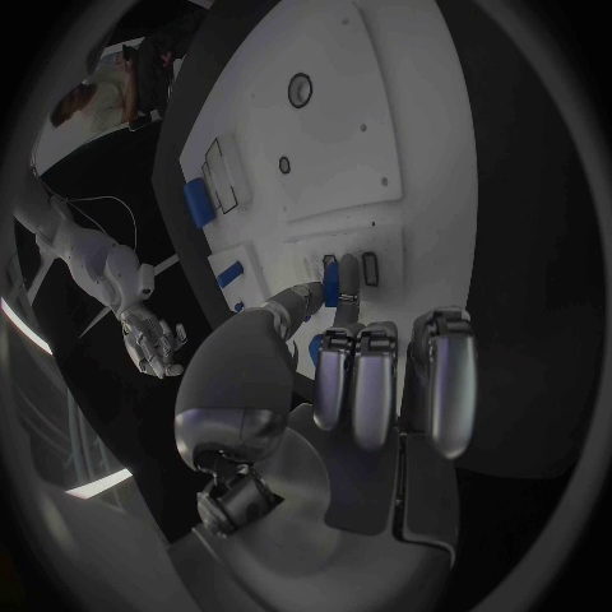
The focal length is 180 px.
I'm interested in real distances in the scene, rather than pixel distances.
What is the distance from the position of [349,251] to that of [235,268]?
17.0 centimetres

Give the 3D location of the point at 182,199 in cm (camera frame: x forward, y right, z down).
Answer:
(31.1, -29.0, -19.7)

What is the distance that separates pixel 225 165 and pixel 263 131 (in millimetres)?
59

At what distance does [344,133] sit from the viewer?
90 mm

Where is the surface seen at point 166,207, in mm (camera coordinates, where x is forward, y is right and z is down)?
(410, -453, -253)

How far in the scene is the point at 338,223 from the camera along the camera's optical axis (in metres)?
0.137

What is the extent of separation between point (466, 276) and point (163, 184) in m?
0.636

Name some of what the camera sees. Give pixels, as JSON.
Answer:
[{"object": "small blue peg", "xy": [332, 282]}]

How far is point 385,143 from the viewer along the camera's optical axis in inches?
3.18

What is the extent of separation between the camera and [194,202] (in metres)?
0.209

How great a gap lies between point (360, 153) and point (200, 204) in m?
0.236

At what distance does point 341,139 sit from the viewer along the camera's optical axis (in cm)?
9.3

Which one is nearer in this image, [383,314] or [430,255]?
[430,255]

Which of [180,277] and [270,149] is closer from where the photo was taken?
[270,149]

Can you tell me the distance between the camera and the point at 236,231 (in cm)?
23.0

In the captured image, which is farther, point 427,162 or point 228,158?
point 228,158

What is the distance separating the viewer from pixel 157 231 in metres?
1.172

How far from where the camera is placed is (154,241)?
1170 mm
